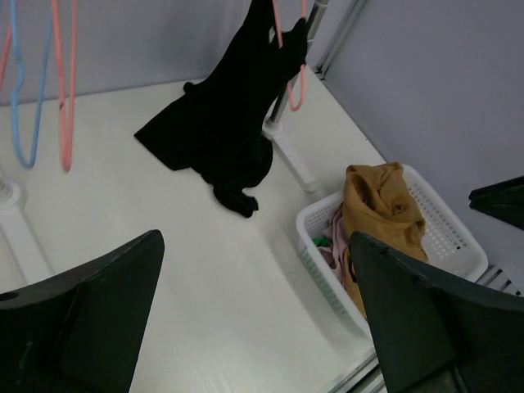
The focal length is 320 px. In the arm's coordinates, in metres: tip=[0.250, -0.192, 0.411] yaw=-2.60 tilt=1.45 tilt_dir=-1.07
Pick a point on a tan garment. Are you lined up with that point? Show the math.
Tan garment: pixel (379, 208)
Spot straight below the gripper: (177, 354)
Gap right in the picture: about 0.294 m
Gap up in the picture: about 0.225 m
Picture right, in the arm's axes = (cos(yaw), sin(yaw)) = (cos(-2.60), sin(-2.60)) = (-0.857, -0.516)
Picture up, in the arm's axes = (-sin(yaw), cos(yaw)) = (0.516, -0.857)
Move = gap right * picture right + gap up * picture up = 0.294 * (-0.857, -0.516) + 0.225 * (0.516, -0.857) = (-0.136, -0.345) m
Target = tip + move = (0.250, -0.192) + (-0.136, -0.345) = (0.114, -0.537) m
Length of the move = sqrt((-0.136)^2 + (-0.345)^2) = 0.371 m
Lined up (within 0.02 m)? 0.371 >= 0.02, so no
